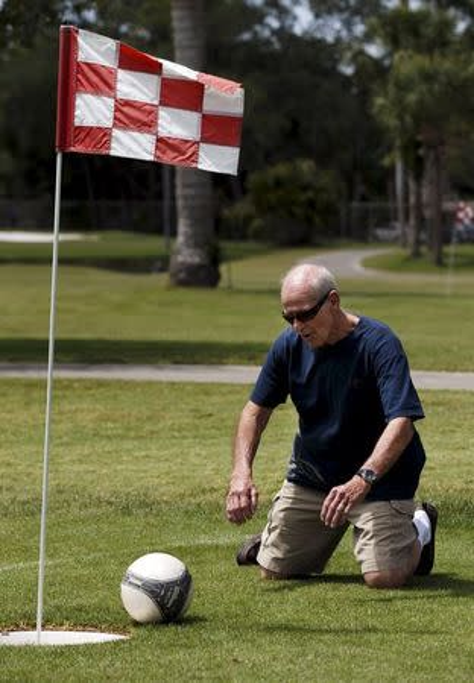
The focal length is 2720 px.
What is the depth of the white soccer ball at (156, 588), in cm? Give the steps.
Opposite edges: (119, 588), (192, 588)
Real span: about 29.7 cm
Span in pixels = 192 - 119 = 73 px
Distance from the camera = focal length * real span / span in pixels = 2720 * 29.7 / 73 = 1106.6 cm
